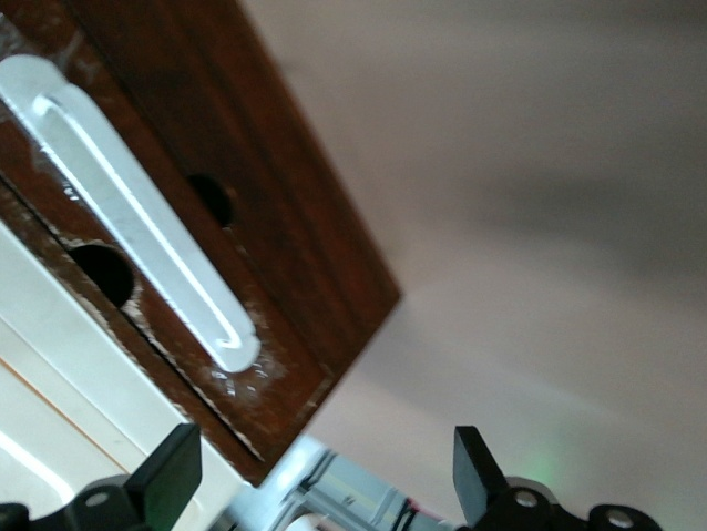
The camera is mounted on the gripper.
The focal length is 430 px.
Prompt: What's the depth to the pale beige panel near 65,378, in cm?
Response: 27.2

Prompt: What's the depth to the long white bar handle near 137,216, in cm?
Response: 24.1

Prompt: What's the depth to the spot at pixel 576,162, in cm?
Response: 25.7

Prompt: What's the depth to the spot at pixel 3,186, in cm?
Response: 21.3

Prompt: What's the depth to the spot at pixel 53,154, in cm?
Response: 22.3

